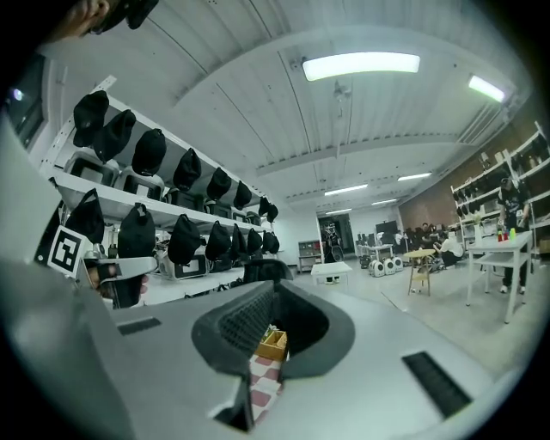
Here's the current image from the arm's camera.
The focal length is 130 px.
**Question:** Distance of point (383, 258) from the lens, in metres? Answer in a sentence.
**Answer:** From the lens, point (383, 258) is about 3.101 metres away.

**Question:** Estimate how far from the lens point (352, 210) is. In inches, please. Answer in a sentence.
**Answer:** The z-distance from the camera to point (352, 210) is 179.4 inches.

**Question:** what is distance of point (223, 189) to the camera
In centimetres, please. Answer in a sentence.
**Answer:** From where the picture was taken, point (223, 189) is about 86.0 centimetres away.

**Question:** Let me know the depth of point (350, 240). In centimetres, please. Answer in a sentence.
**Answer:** Point (350, 240) is at a depth of 449.9 centimetres.

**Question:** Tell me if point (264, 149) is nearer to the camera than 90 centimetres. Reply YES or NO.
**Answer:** NO.

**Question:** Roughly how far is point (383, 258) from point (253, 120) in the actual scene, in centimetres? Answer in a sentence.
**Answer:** From point (383, 258) to point (253, 120) it is 464.2 centimetres.

